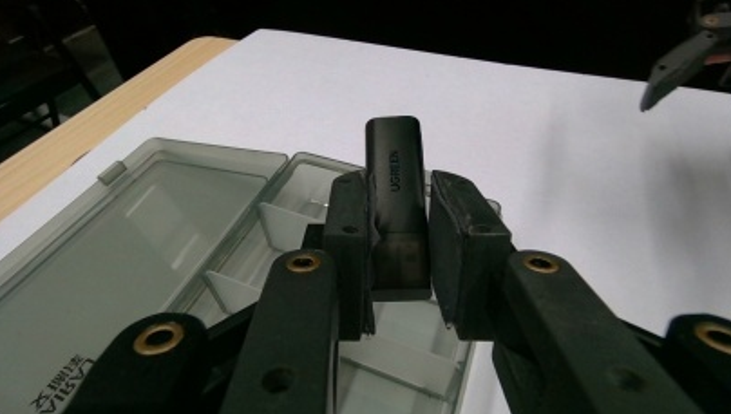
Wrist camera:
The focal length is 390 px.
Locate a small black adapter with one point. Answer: (395,197)
